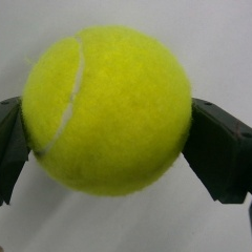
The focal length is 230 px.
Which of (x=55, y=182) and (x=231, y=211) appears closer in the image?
(x=55, y=182)

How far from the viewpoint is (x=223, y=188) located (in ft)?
0.261

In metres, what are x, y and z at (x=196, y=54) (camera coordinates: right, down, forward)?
(0.043, -0.044, 0.148)

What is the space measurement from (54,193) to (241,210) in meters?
0.137

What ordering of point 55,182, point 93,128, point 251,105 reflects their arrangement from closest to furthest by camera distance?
point 93,128, point 55,182, point 251,105

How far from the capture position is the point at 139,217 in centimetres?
16.0

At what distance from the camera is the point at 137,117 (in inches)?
2.62

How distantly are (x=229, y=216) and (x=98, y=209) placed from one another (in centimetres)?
9.8

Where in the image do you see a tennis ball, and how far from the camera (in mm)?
(107, 107), 64 mm

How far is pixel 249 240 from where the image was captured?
18.7cm

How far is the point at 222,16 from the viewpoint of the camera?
14.8cm

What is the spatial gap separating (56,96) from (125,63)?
2.2cm

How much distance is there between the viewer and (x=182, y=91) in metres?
0.078

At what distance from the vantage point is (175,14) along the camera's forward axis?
0.140 meters

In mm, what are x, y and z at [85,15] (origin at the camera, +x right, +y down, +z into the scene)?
(-23, -63, 126)

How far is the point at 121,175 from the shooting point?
70 millimetres

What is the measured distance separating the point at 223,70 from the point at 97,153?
0.121 meters
